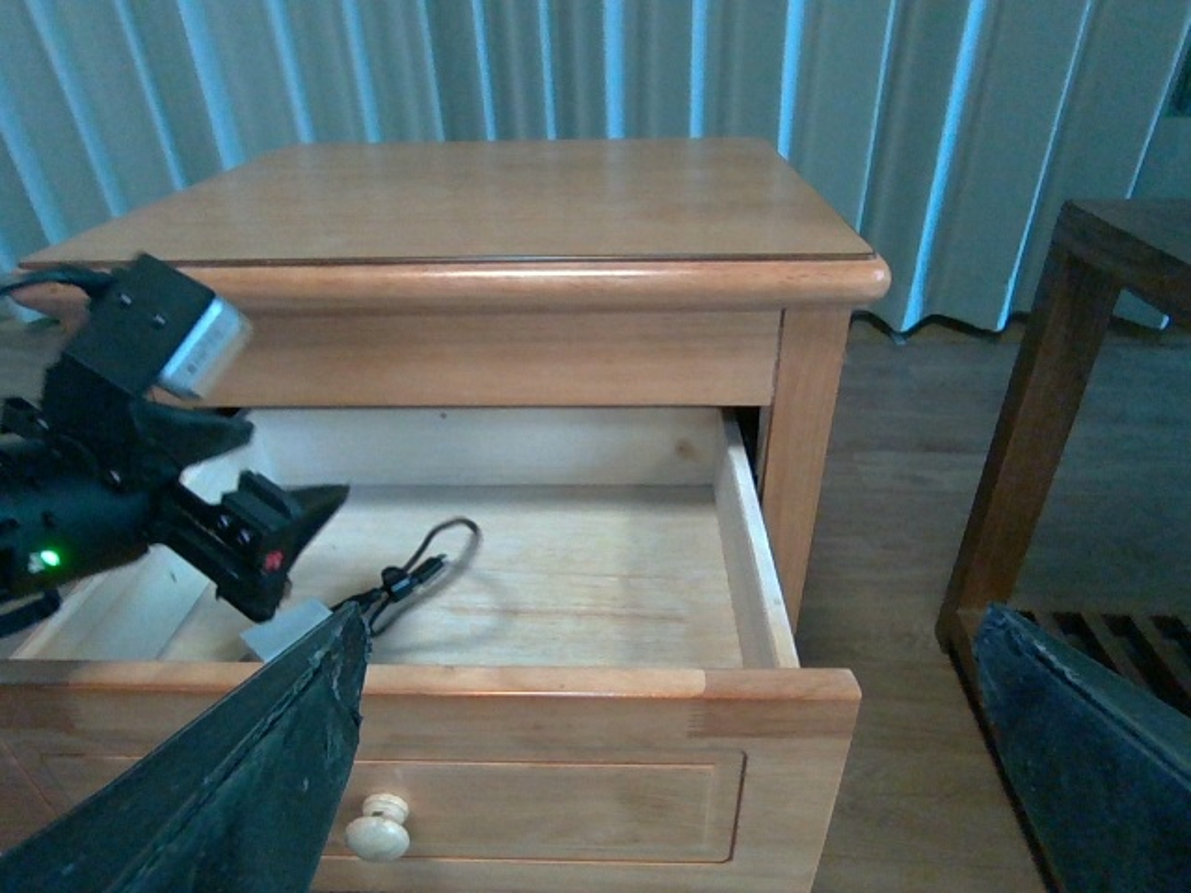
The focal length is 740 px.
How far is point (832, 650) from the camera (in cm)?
84.6
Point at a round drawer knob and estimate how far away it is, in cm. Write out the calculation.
Location: (378, 838)
Endpoints: (348, 826), (402, 826)
Span in the image = 402 - 348 = 54 px
Real span ≈ 2.1 cm
Distance = focal length · real span / span in the image = 740 · 2.1 / 54 = 28.8 cm
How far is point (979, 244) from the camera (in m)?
1.533
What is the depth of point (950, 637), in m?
0.833
